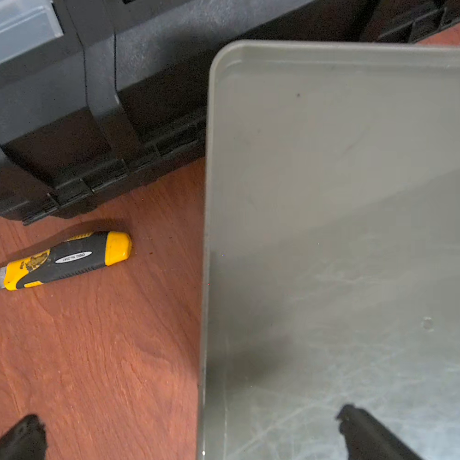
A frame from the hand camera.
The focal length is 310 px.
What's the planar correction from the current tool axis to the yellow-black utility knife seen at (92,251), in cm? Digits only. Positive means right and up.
-10.8, -6.2
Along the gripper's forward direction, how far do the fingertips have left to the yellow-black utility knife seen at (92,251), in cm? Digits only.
21.9
